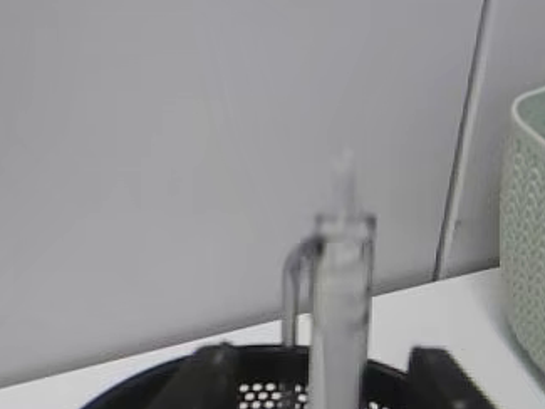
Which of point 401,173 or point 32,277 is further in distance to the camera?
point 401,173

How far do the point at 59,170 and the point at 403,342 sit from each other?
0.142 metres

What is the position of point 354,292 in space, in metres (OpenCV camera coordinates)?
(0.011, 0.011, 0.105)

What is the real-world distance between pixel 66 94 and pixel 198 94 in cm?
4.3

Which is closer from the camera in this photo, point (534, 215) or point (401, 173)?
point (534, 215)

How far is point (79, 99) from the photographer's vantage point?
0.843 ft

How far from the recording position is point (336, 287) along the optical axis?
10.4cm

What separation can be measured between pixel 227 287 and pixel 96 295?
0.051 m

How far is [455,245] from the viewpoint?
35.9 centimetres

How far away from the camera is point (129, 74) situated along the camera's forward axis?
0.259 meters

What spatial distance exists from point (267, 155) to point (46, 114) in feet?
0.264

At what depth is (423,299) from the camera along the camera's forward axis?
0.339 metres

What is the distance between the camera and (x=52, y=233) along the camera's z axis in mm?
277

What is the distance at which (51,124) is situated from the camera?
0.257 meters

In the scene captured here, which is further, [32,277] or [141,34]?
[32,277]

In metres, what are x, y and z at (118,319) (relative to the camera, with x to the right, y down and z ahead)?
(-0.056, 0.042, 0.305)

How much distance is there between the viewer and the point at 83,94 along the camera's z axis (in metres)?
0.257

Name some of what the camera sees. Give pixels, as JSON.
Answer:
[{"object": "clear pen", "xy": [332, 386]}]
